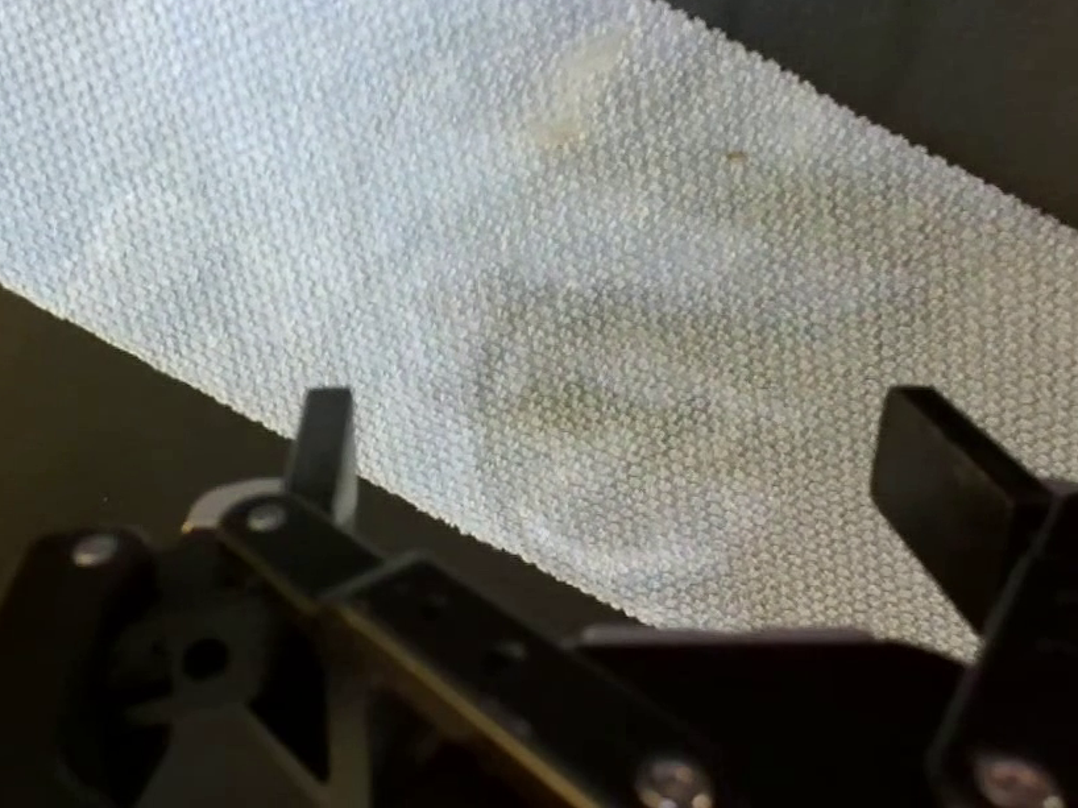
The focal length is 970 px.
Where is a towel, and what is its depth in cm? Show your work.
Pixel: (305, 131)
Opposite edges: (444, 519), (702, 26)
Size in the image = sqrt((702 - 444)^2 + (519 - 26)^2) = 556 px
Actual size ≈ 17.5 cm
Distance = focal length * actual size / size in the image = 970 * 17.5 / 556 = 30.5 cm
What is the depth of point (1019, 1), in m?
0.260
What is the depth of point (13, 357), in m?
0.348
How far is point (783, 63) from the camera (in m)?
0.276
